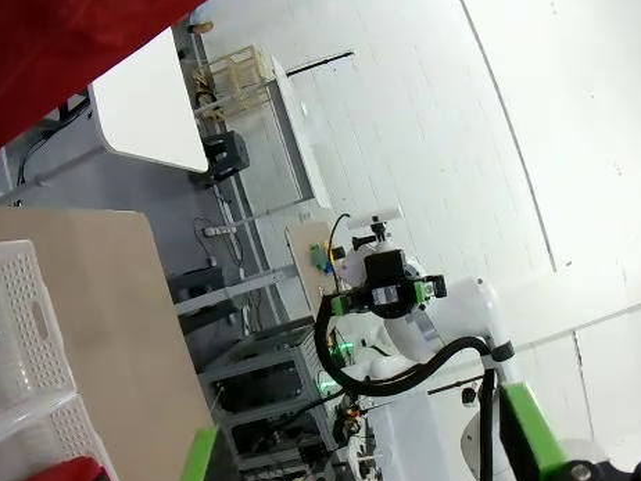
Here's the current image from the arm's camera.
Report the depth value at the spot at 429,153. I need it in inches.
The depth is 163.1 inches.
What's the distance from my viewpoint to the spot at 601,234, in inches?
Looks like 148.6 inches.
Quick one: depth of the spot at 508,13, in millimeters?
3857 millimeters.
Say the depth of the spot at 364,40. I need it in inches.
167.3 inches.
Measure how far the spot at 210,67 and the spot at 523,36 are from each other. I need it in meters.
Looks like 2.984 meters.
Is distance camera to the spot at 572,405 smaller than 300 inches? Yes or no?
Yes.
